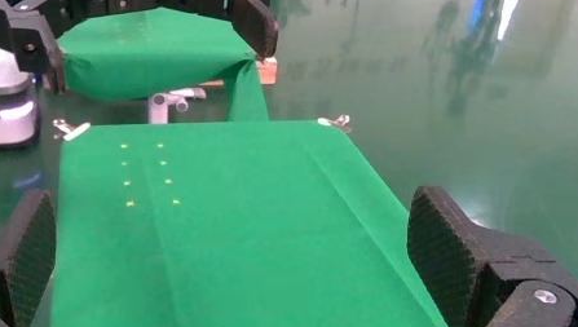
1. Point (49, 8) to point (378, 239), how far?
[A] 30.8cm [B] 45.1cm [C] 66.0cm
C
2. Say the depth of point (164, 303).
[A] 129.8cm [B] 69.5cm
B
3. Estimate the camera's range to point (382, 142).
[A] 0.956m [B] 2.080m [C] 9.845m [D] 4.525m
B
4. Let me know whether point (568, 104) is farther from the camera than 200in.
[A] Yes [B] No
B
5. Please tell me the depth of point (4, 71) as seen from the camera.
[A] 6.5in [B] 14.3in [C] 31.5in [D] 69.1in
D
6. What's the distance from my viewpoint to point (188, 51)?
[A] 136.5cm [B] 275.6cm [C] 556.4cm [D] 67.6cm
A
